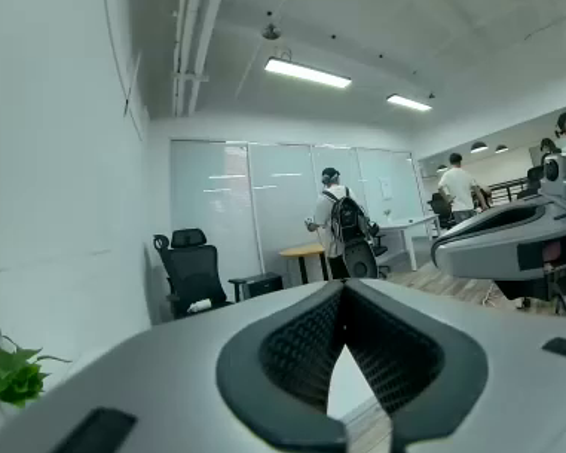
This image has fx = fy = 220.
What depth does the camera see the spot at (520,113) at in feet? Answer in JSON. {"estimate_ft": 7.8}
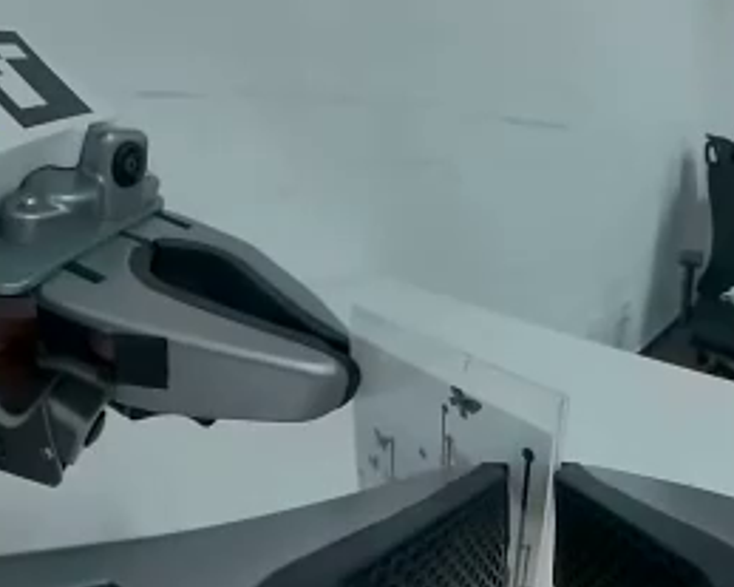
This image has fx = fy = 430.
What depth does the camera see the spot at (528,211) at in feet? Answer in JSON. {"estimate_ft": 3.3}
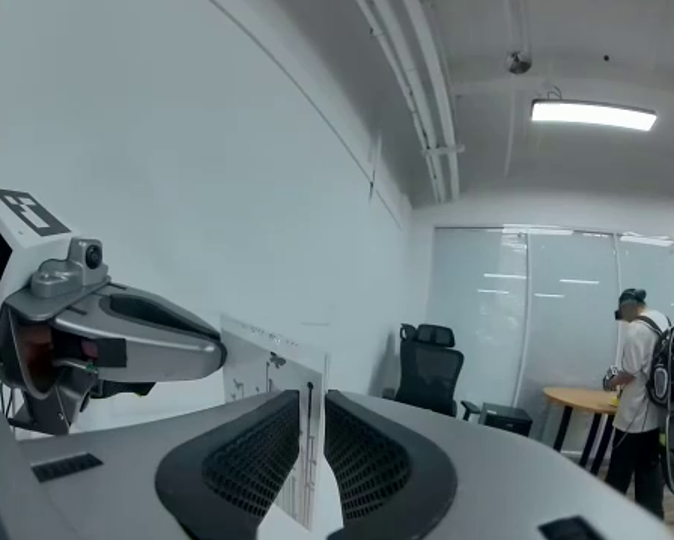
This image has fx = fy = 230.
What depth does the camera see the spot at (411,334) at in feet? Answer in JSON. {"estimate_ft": 6.7}
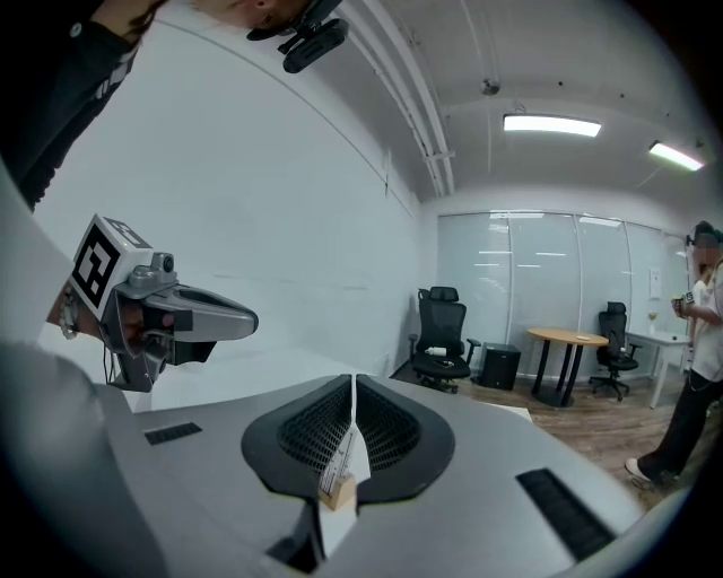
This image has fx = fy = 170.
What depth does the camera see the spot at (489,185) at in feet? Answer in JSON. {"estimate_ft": 6.2}
